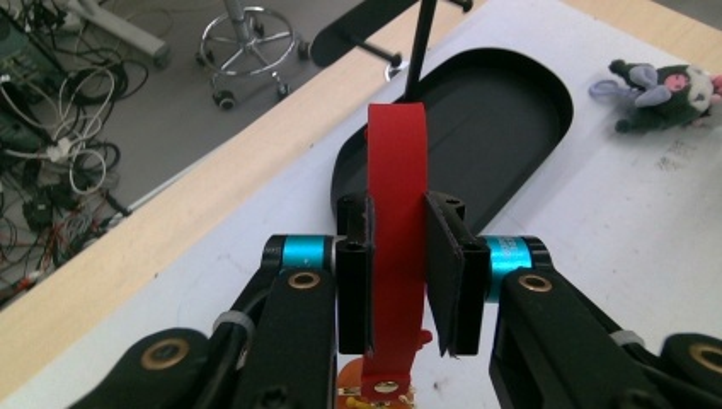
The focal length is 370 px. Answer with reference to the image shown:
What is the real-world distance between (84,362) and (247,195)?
201 millimetres

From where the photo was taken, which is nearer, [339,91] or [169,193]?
[169,193]

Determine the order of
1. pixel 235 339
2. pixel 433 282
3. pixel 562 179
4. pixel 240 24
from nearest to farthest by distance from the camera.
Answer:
pixel 235 339
pixel 433 282
pixel 562 179
pixel 240 24

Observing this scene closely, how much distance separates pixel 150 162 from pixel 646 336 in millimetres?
1267

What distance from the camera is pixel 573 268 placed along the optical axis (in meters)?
0.336

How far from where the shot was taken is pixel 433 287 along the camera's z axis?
9.0 cm

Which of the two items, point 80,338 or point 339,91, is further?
point 339,91

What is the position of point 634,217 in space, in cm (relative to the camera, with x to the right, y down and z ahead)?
(26.7, 1.2, 35.8)

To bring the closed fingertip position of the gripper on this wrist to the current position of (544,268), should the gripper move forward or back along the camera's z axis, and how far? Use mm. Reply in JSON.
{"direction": "back", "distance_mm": 35}

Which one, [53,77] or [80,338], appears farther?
[53,77]

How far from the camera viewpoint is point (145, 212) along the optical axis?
0.392 m

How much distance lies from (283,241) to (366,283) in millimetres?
24

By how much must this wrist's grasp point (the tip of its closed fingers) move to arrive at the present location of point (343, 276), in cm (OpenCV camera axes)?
(-1.3, 0.8, -3.6)

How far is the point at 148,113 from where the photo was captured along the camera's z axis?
48.99 inches

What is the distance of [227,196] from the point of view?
0.395 metres

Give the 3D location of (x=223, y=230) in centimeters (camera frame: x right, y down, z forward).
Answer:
(-13.4, 2.6, 36.1)

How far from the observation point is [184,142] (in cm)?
119.3

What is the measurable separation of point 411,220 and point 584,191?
35.0 centimetres

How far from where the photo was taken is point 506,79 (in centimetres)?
43.9

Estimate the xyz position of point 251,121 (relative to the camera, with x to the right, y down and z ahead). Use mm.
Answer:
(-365, -275, 1224)

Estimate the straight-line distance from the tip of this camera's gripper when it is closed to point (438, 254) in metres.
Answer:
0.029

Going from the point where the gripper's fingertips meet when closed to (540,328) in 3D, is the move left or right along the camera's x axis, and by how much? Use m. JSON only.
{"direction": "right", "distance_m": 0.019}

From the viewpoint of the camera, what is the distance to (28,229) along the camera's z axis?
1.053m

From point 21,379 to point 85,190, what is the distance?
0.972m

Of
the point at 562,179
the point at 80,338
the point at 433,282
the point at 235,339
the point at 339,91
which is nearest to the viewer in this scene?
the point at 235,339

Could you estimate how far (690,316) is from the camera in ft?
1.037

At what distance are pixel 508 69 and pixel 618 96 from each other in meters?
0.130
